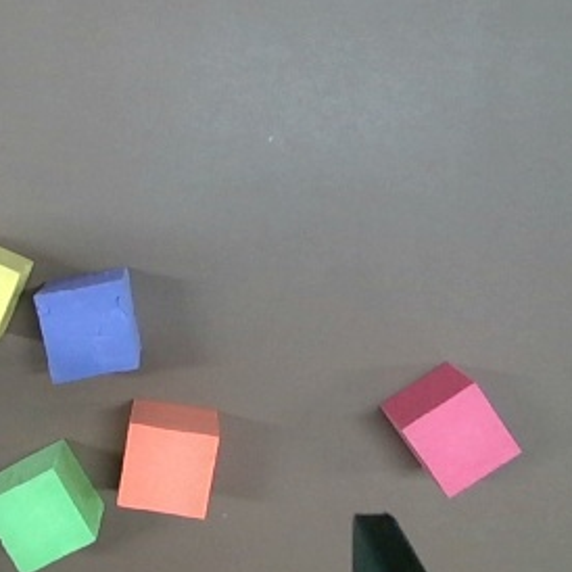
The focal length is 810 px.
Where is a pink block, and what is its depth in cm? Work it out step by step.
Position in the image: (445, 418)
Endpoints: (418, 380), (483, 477)
Size in pixels = √((483 − 418)² + (477 − 380)²) = 117 px
Real size ≈ 7.7 cm
Depth = focal length × real size ÷ size in pixels = 810 × 7.7 ÷ 117 = 53.3 cm
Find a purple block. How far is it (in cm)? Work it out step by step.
Position in the image: (88, 318)
Endpoints: (42, 334), (134, 317)
Size in pixels = √((134 − 42)² + (334 − 317)²) = 94 px
Real size ≈ 6.2 cm
Depth = focal length × real size ÷ size in pixels = 810 × 6.2 ÷ 94 = 53.4 cm
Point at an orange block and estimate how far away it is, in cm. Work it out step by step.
Position in the image: (172, 449)
Endpoints: (161, 513), (178, 406)
Size in pixels = √((178 − 161)² + (513 − 406)²) = 108 px
Real size ≈ 7.5 cm
Depth = focal length × real size ÷ size in pixels = 810 × 7.5 ÷ 108 = 56.2 cm
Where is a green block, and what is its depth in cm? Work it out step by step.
Position in the image: (42, 506)
Endpoints: (15, 464), (70, 551)
Size in pixels = √((70 − 15)² + (551 − 464)²) = 103 px
Real size ≈ 7.2 cm
Depth = focal length × real size ÷ size in pixels = 810 × 7.2 ÷ 103 = 56.6 cm
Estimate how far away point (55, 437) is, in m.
0.605
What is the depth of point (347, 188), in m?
0.581
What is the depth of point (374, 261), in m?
0.586
